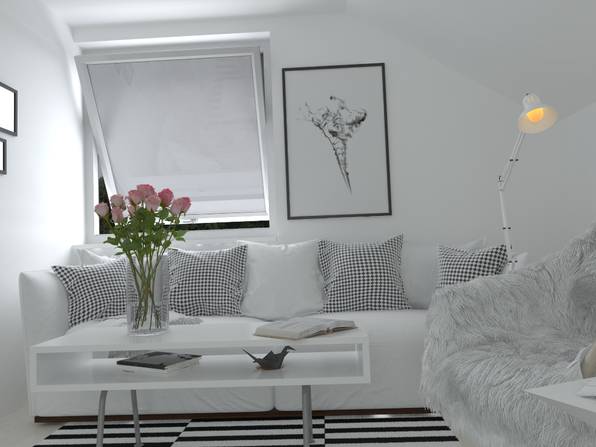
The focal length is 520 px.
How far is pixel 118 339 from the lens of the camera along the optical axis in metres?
1.94

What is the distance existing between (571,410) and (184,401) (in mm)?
1922

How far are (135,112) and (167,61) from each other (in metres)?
0.46

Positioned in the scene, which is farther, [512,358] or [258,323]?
[258,323]

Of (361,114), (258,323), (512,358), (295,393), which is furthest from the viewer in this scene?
(361,114)

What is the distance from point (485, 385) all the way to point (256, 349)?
1279mm

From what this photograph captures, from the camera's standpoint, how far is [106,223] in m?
8.12

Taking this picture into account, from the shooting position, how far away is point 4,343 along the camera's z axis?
279 cm

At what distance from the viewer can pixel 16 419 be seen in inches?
106

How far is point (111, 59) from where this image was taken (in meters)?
3.59

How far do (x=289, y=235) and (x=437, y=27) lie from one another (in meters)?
1.64

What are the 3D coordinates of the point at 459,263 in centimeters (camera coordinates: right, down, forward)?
(85, 21, 273)

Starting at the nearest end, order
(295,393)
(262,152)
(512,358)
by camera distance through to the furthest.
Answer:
(512,358), (295,393), (262,152)

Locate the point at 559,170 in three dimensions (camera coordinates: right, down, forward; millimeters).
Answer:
(1782, -363, 3516)

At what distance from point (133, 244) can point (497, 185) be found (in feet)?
8.44

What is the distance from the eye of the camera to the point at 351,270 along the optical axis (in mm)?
2992

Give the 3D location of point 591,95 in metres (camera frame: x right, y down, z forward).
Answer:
(1.69, -0.74, 2.99)

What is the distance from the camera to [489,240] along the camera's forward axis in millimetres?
3528

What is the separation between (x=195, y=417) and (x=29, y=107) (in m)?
2.09

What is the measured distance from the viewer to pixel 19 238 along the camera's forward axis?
297cm

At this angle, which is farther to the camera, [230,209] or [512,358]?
[230,209]

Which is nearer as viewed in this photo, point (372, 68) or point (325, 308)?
point (325, 308)

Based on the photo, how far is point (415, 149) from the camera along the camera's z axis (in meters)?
3.58
